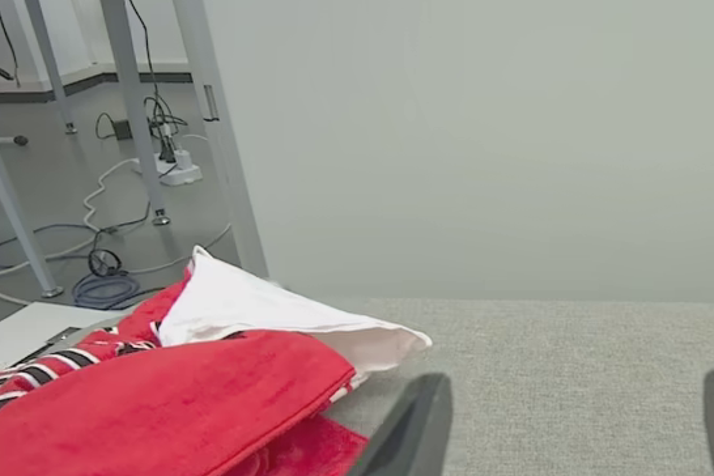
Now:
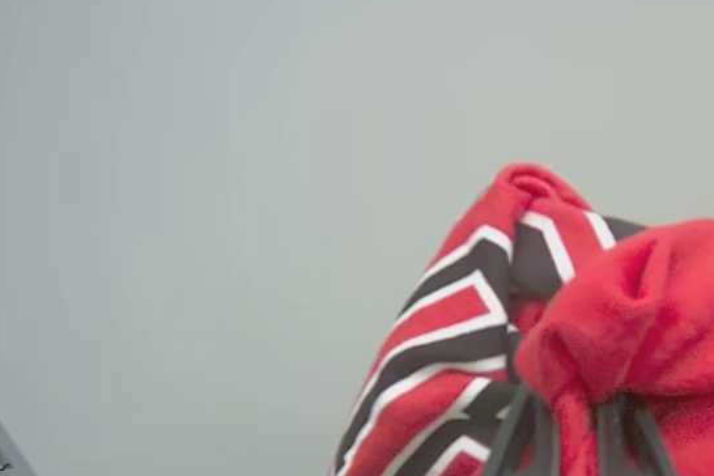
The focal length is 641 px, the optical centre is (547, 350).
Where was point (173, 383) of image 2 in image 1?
[355, 81]
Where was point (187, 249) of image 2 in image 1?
out of view
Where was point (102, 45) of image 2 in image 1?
out of view
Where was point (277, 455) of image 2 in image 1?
[418, 179]
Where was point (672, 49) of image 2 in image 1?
out of view
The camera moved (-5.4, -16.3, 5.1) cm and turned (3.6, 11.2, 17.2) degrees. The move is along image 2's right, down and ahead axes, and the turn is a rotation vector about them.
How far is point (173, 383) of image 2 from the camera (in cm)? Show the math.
Match in image 1: (355, 81)
Lens distortion: small
Corrected for the turn = (355, 81) rotated by (-3.6, -11.2, -17.2) degrees = (143, 196)
Shift in y = 196 - 383 = -187 px
Pixels from centre = 196 - 350 = -154 px
Depth = (focal length * move down - pixels from centre * move ahead) / shift = (641 * (-16.3) - (-154) * 5.1) / (-187) = (-10448.3 - (-785.4)) / (-187) = -9662.9 / (-187) = 51.7 cm
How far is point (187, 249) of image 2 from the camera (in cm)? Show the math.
Match in image 1: out of view, so can't triangulate
Depth by eye ≈ 46.5 cm
